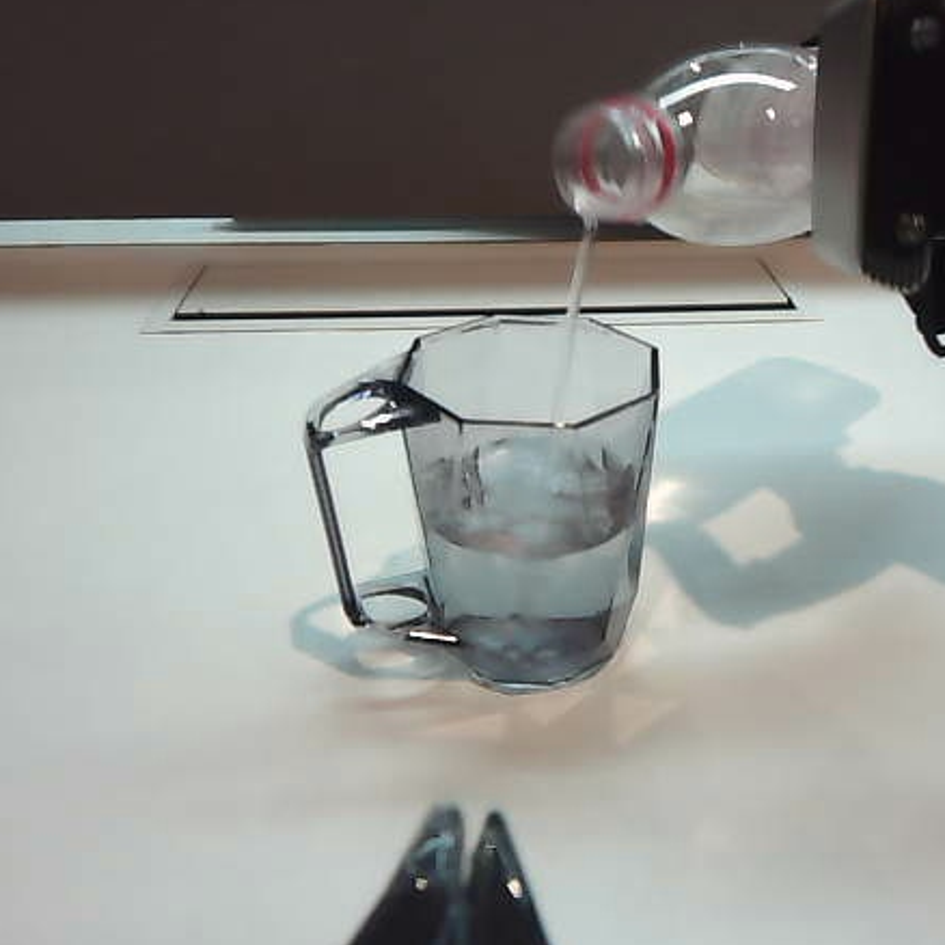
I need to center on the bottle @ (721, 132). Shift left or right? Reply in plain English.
Should be right.
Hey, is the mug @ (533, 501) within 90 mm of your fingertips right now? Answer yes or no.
No.
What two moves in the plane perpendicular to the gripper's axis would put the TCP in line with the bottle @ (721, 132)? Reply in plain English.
It's 50 mm to the right and 26 mm up.
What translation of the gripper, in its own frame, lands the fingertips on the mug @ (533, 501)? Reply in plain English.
In the end effector's own frame, reaching the mug @ (533, 501) takes a move of 2 mm to the left, 67 mm down and 173 mm forward.
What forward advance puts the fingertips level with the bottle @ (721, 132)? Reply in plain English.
219 mm or so.
